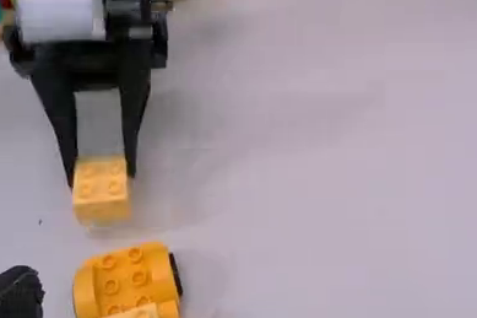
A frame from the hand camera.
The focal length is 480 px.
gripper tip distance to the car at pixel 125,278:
21.5 centimetres.
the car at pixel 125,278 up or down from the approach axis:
Down.
